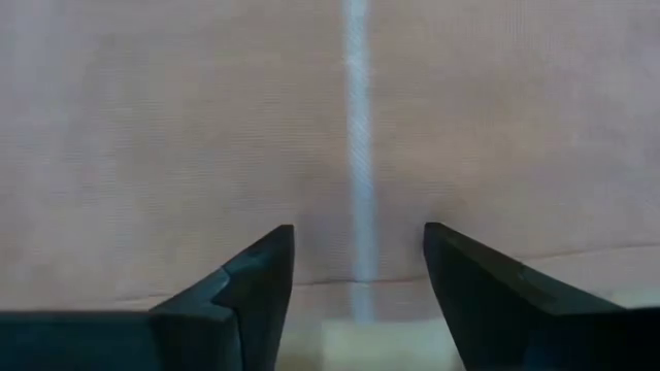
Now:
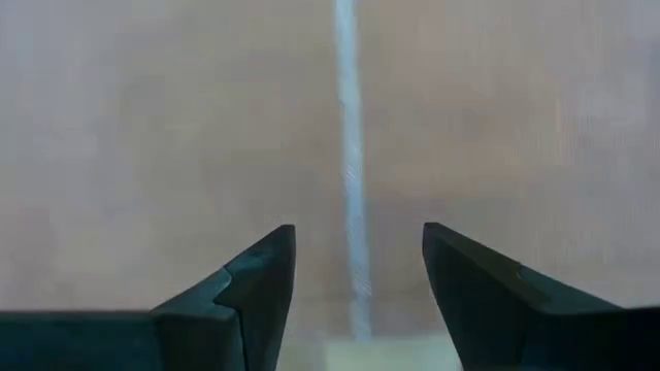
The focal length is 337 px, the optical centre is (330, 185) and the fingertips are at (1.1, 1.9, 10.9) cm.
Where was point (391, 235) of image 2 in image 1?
[399, 218]
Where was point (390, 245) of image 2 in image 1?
[397, 227]
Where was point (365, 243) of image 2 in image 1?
[371, 227]
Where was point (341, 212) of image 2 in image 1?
[347, 195]
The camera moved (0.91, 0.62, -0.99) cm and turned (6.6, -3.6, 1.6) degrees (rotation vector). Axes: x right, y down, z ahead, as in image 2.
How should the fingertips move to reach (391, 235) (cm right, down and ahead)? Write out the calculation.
Same point in image 1: (399, 218)
Lens distortion: small
Corrected for the turn = (399, 218) rotated by (-6.6, 3.6, -1.6) degrees = (424, 256)
Shift in x = 424 − 391 = 33 px
Pixels from centre = 424 − 330 = 94 px
Depth = (focal length × move right − pixels from centre × move ahead) / shift = (337 × 0.91 − 94 × (-0.99)) / 33 = (306.67 − (-93.06)) / 33 = 399.73 / 33 = 12.1 cm
Right of the camera = (x − centre x) × depth / focal length = (391 − 330) × 12.1 / 337 = 2.2 cm
Down from the camera = (y − centre y) × depth / focal length = (235 − 185) × 12.1 / 337 = 1.8 cm
From the fingertips = (right, down, depth) − fingertips = (2.2, 1.8, 12.1) − (1.1, 1.9, 10.9) = (1.1, -0.1, 1.2) cm
Between the fingers? maybe
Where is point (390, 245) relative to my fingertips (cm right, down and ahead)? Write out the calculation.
Same point in image 1: (397, 227)
Lens distortion: small
Corrected for the turn = (397, 227) rotated by (-6.6, 3.6, -1.6) degrees = (423, 266)
Shift in x = 423 − 390 = 33 px
Pixels from centre = 423 − 330 = 93 px
Depth = (focal length × move right − pixels from centre × move ahead) / shift = (337 × 0.91 − 93 × (-0.99)) / 33 = (306.67 − (-92.07)) / 33 = 398.74 / 33 = 12.1 cm
Right of the camera = (x − centre x) × depth / focal length = (390 − 330) × 12.1 / 337 = 2.2 cm
Down from the camera = (y − centre y) × depth / focal length = (245 − 185) × 12.1 / 337 = 2.2 cm
From the fingertips = (right, down, depth) − fingertips = (2.2, 2.2, 12.1) − (1.1, 1.9, 10.9) = (1.1, 0.3, 1.2) cm
Between the fingers? maybe
